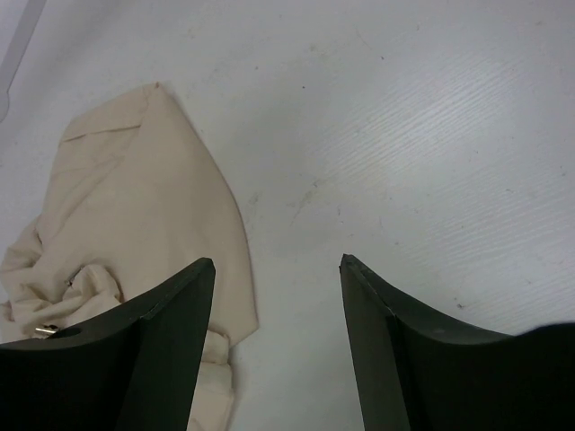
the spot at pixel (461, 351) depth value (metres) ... 0.045
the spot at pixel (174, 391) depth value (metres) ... 0.098
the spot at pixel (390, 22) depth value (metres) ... 0.316
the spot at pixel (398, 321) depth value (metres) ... 0.081
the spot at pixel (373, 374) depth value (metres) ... 0.095
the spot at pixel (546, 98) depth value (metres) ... 0.277
